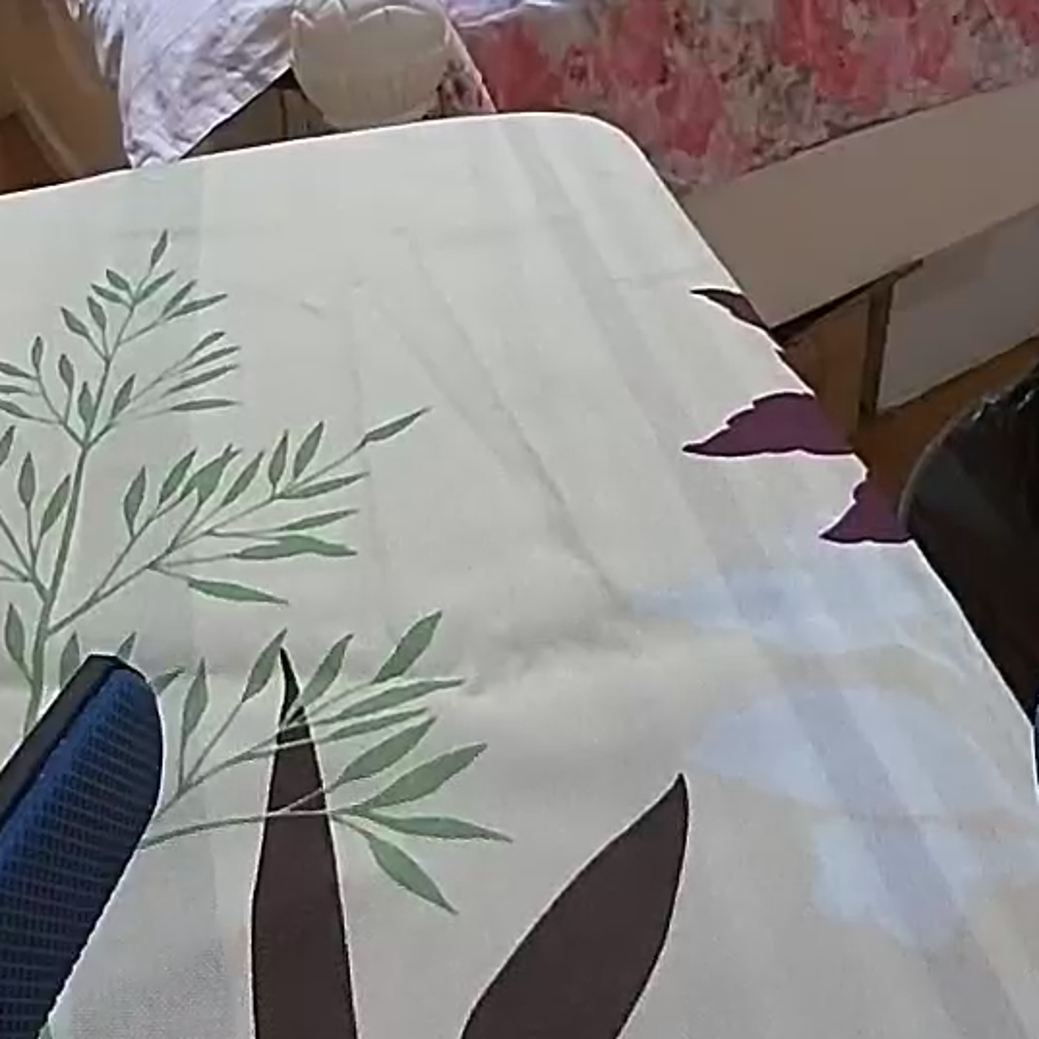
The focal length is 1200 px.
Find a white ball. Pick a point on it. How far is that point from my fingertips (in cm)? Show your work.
Where the fingertips would meet: at (600, 663), depth ≈ 13.1 cm
White ball: at (366, 24), depth ≈ 62.4 cm
Ahead = object depth - fingertip depth = 62.4 - 13.1 = 49.3 cm
Right of the fingertips ≈ -12.8 cm
Down from the fingertips ≈ -21.2 cm
Straight-line distance = √(ahead² + right² + down²) = √(49.3² + (-12.8)² + (-21.2)²) = 55.2 cm
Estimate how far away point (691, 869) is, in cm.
20.7
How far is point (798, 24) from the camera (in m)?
0.88
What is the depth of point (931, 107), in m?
1.04
